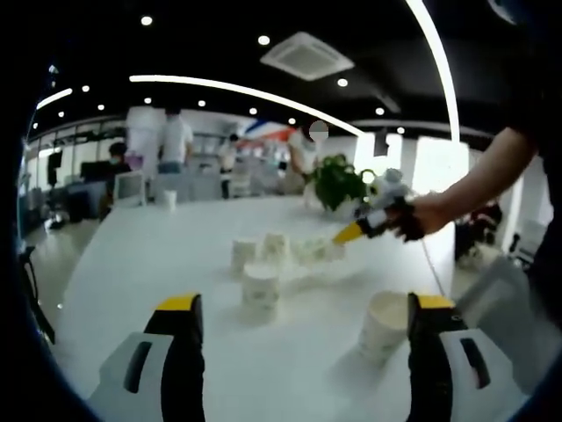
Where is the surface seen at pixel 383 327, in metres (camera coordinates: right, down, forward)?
(0.086, 0.115, 0.154)

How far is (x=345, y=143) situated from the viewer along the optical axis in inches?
224.91

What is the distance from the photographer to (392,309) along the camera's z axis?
184 millimetres

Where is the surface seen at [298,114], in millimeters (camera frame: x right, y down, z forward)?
(-65, -3338, 5571)

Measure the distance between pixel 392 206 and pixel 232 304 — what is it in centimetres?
34.6

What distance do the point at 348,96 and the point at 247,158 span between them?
10.269ft

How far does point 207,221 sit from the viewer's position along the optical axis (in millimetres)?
673

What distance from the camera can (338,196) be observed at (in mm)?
831

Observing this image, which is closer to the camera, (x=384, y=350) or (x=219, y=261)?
(x=384, y=350)

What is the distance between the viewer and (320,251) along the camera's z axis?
326 mm

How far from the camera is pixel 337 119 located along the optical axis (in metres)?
5.02

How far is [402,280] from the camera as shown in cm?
39.8

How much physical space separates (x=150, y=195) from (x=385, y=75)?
4.16 meters

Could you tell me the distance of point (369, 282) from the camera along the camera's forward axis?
0.39m

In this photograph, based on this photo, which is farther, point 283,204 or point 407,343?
point 283,204

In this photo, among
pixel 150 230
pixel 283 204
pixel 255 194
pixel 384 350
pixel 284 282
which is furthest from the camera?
pixel 255 194

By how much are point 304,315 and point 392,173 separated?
311 millimetres

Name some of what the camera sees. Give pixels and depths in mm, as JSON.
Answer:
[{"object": "long white table", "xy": [176, 264], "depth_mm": 358}, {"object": "paper cup", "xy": [382, 323], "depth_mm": 155}, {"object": "potted plant", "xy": [338, 183], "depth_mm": 792}, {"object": "tilted cup", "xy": [318, 251], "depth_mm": 326}]
